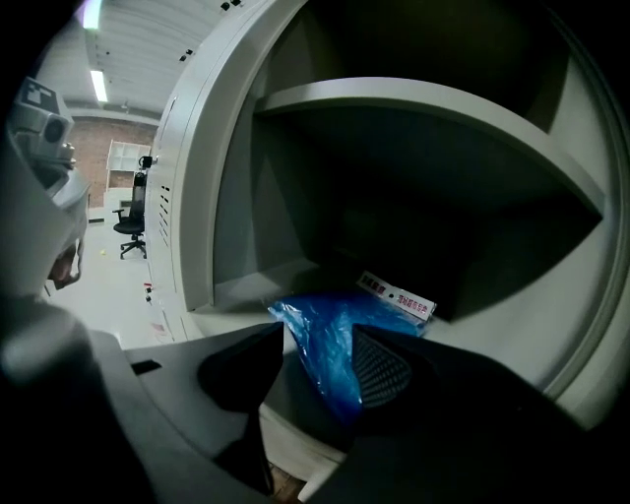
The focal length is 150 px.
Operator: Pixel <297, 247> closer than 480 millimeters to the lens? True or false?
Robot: True
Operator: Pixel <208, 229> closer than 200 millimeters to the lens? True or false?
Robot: True
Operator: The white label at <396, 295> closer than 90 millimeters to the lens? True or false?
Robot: False
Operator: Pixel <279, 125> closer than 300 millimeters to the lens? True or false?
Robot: True
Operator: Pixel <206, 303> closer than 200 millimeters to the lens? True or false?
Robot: True
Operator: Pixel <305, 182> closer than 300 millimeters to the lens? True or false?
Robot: True
